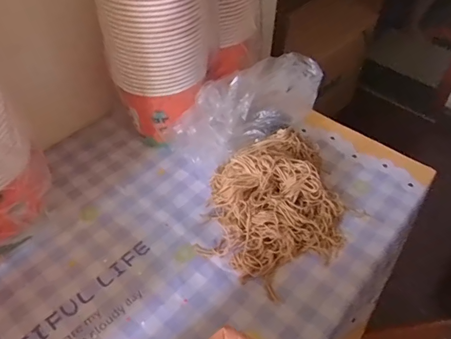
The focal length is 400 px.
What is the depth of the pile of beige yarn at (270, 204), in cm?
62.2
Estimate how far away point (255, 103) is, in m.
0.66
